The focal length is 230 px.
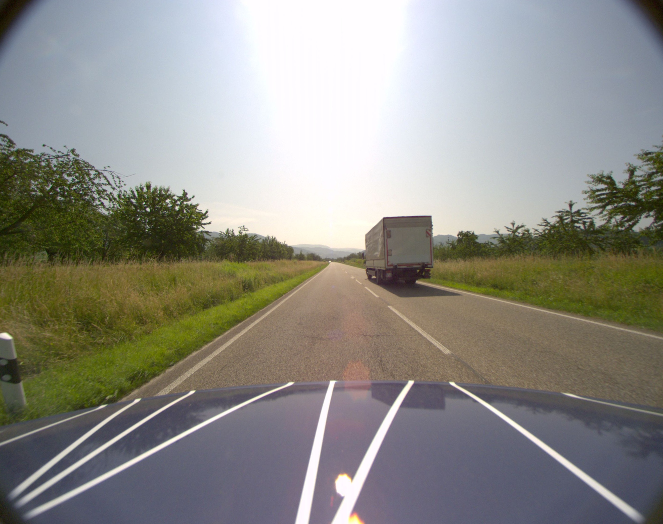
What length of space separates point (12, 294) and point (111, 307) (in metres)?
1.58

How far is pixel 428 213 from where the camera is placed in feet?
34.8

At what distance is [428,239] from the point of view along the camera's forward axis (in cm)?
1076

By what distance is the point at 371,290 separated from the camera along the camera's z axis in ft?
42.5

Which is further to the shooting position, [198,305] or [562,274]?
[562,274]

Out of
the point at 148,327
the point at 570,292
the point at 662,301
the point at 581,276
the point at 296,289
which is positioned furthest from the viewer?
the point at 296,289

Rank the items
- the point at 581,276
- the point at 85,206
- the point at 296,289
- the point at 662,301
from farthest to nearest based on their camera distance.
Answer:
the point at 296,289, the point at 85,206, the point at 581,276, the point at 662,301

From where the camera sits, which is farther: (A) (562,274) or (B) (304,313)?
(A) (562,274)

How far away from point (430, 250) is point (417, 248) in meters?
0.69

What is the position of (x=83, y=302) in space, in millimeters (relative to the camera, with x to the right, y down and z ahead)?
(-5413, 810, 5058)

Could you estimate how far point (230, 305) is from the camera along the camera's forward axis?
9506mm

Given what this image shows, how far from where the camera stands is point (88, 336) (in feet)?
15.9

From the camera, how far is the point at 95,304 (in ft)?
18.0

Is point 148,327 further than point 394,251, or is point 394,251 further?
point 394,251

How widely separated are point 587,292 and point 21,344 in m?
14.6

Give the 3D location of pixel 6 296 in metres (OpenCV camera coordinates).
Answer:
(-6.11, 0.60, 4.36)

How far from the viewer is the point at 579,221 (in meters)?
18.0

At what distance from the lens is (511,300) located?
8.41 metres

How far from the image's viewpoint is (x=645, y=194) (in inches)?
436

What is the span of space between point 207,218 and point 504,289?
24.0 meters

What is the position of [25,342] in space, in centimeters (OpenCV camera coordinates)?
(-513, 130, 389)

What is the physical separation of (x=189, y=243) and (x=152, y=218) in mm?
3390

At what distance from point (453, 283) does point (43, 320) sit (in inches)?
702
